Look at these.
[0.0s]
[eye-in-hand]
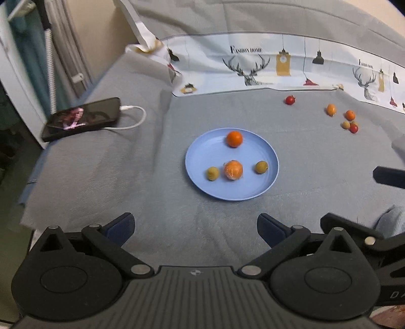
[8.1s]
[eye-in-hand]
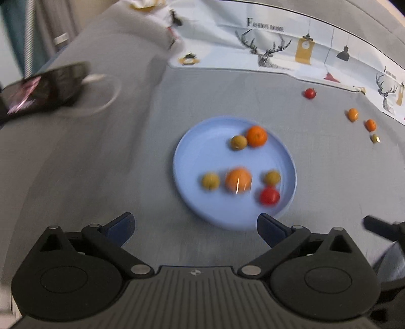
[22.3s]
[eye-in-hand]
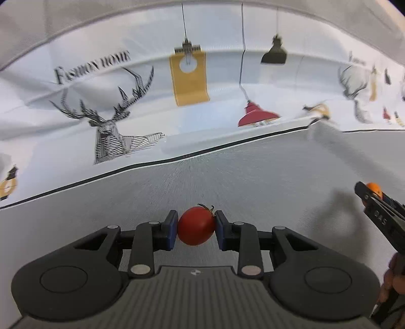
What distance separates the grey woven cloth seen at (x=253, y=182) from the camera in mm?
235 millimetres
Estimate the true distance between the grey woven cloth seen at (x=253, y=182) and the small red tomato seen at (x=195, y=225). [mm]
132 millimetres
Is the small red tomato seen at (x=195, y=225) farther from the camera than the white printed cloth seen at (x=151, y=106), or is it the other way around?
The white printed cloth
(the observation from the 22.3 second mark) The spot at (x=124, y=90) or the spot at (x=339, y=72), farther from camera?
The spot at (x=339, y=72)
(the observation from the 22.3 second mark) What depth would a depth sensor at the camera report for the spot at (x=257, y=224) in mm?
204 millimetres
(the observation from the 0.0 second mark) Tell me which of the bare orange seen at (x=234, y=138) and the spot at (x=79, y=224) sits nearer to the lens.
The spot at (x=79, y=224)
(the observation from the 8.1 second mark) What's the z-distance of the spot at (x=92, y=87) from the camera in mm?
179 millimetres
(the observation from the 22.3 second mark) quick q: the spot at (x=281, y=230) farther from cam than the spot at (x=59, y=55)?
No
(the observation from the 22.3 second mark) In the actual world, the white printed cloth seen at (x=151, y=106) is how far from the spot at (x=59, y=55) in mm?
189 millimetres
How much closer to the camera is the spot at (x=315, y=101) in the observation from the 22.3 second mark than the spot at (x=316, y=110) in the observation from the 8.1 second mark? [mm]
62 millimetres
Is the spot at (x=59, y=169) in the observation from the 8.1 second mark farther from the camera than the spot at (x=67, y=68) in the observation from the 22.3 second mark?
No
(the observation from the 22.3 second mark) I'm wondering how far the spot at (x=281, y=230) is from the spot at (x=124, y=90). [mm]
295 millimetres
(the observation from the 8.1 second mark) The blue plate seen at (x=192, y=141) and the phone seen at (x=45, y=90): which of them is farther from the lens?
The blue plate
